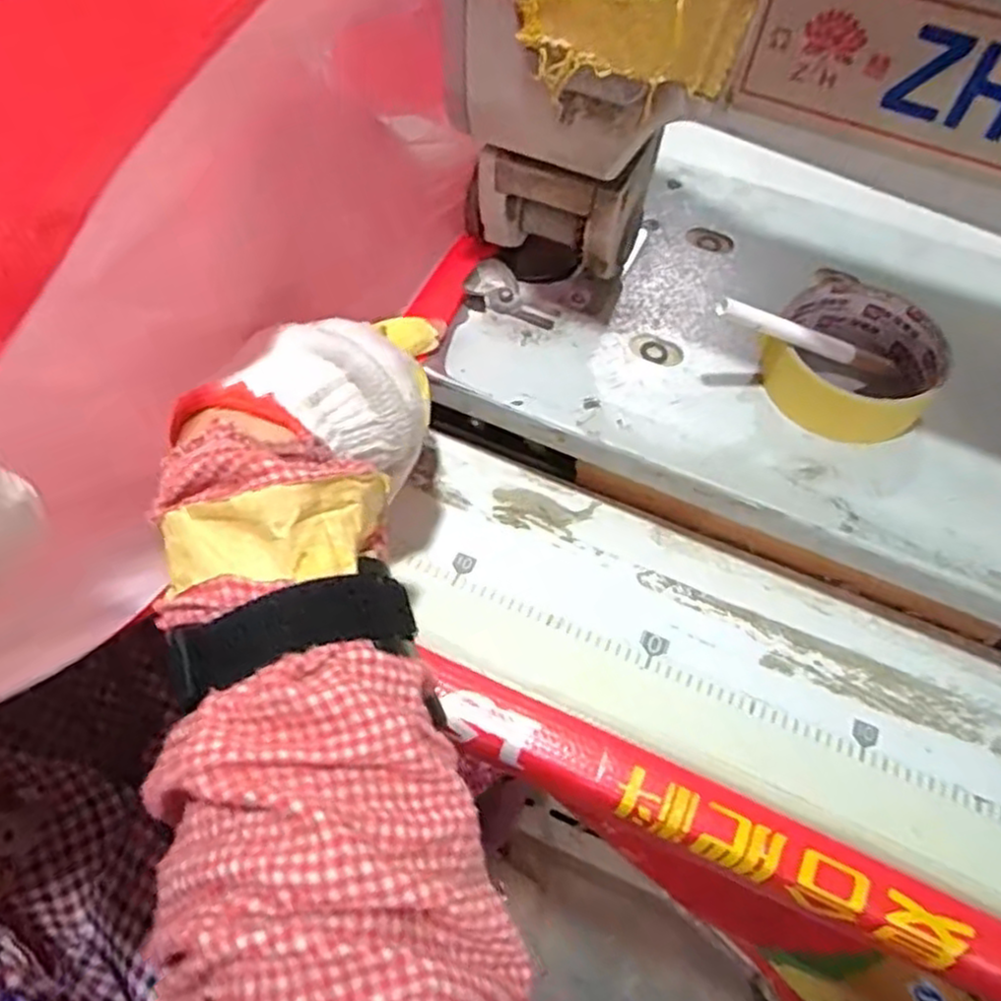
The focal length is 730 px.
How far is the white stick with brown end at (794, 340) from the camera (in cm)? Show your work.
Opposite edges: (716, 304), (895, 373)
True size ≈ 9.1 cm
Size in the image = √((895 - 716)² + (373 - 304)²) = 192 px
Depth = focal length · true size / size in the image = 730 · 9.1 / 192 = 34.6 cm
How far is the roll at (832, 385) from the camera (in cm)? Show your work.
Opposite edges: (781, 314), (927, 408)
True size ≈ 8.5 cm
Size in the image = √((927 - 781)² + (408 - 314)²) = 174 px
Depth = focal length · true size / size in the image = 730 · 8.5 / 174 = 35.7 cm
